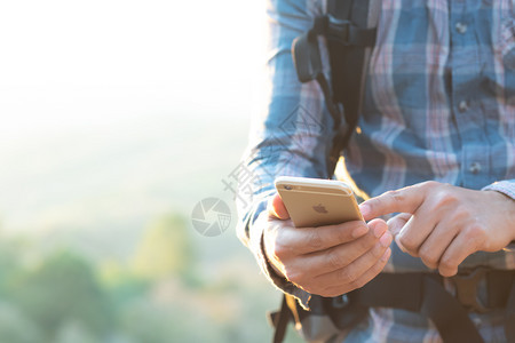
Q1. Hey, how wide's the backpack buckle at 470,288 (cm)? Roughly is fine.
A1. 4 cm.

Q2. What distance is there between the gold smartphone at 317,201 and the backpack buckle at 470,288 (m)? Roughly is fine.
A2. 0.24 m.

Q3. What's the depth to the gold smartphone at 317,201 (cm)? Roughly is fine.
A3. 79 cm.

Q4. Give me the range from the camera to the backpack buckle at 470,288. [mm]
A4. 936 mm.

